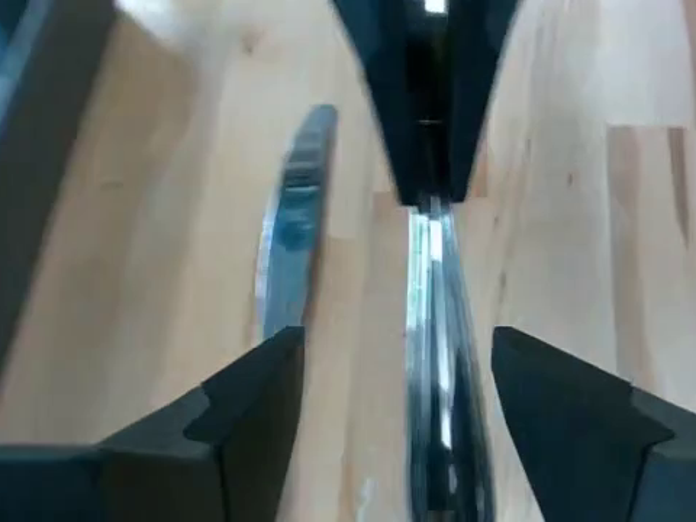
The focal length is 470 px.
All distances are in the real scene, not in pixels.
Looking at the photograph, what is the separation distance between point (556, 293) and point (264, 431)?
0.124 m

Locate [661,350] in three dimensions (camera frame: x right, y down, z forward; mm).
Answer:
(104, 30, 152)

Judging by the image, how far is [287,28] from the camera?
22.0cm

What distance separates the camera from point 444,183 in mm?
121

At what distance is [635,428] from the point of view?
61 millimetres

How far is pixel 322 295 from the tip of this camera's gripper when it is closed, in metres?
0.070

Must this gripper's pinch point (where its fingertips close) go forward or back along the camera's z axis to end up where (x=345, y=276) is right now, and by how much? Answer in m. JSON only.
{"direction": "forward", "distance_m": 0.067}

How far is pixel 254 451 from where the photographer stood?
0.070 m

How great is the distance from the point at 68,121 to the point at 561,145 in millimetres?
211

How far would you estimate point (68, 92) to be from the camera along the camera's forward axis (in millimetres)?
209

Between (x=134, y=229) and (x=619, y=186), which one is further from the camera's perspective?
(x=134, y=229)

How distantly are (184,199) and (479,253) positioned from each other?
0.397ft

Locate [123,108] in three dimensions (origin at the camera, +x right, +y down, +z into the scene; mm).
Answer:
(-103, -71, 218)

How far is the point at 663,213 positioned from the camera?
16.6cm

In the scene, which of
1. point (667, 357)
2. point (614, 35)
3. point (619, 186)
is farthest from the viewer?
point (614, 35)

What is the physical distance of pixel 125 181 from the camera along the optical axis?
20.5 centimetres

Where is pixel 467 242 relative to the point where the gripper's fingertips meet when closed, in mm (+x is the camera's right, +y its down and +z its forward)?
(32, -27, 65)

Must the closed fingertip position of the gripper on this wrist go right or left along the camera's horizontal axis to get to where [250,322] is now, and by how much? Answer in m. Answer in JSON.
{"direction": "left", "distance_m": 0.049}

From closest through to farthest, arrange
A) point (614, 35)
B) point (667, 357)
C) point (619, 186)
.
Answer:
point (667, 357) → point (619, 186) → point (614, 35)

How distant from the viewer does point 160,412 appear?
6.6 cm

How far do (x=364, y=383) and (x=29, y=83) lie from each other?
0.172m

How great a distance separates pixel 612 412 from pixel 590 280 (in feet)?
0.358

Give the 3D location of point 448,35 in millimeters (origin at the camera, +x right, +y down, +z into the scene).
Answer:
(22, -50, 103)

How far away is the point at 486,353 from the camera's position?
16.0cm

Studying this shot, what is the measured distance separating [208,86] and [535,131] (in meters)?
0.144

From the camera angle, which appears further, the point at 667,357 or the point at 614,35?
the point at 614,35
